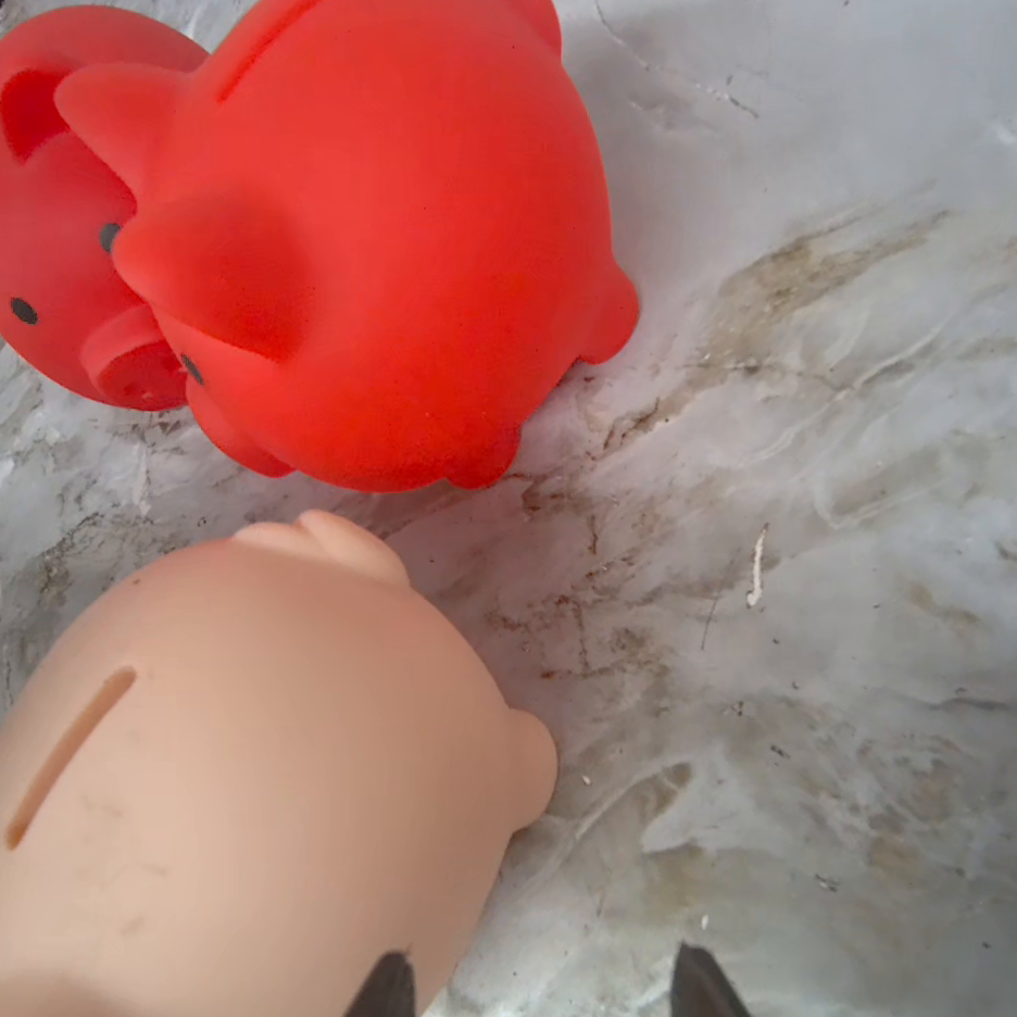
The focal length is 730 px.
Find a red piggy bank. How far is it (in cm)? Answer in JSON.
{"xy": [366, 259], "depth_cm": 14.6}
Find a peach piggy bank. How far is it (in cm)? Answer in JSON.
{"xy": [258, 779], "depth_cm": 11.4}
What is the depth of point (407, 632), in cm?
14.0
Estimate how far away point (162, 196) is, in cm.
15.1
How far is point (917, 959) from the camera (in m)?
0.144
